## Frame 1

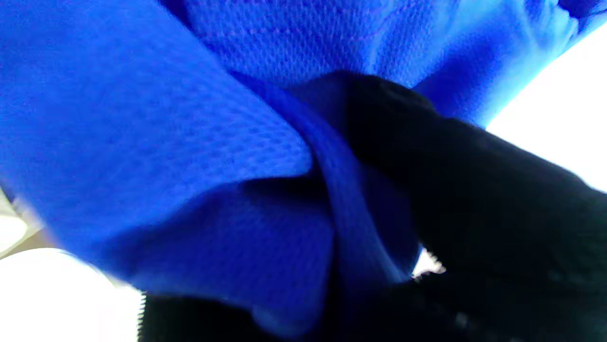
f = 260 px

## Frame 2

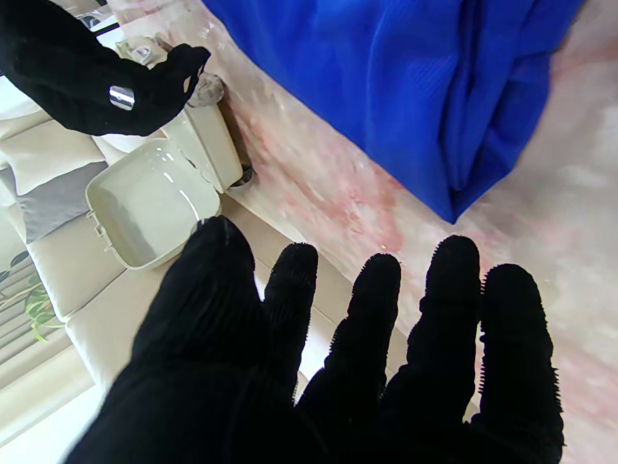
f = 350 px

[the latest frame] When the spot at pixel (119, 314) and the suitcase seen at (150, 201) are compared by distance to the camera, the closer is the spot at pixel (119, 314).
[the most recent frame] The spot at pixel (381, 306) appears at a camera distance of 13.4 centimetres.
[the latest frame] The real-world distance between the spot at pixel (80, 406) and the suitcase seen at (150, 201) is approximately 36.5 centimetres.
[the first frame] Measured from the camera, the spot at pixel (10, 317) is 16.8 centimetres away.
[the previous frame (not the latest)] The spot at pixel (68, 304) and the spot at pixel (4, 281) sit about 4.1 centimetres from each other.
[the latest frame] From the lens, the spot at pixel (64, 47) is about 22.7 centimetres away.
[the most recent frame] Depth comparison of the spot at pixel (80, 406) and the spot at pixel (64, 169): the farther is the spot at pixel (64, 169).
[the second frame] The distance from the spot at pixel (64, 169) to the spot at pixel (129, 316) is 44.4 centimetres.
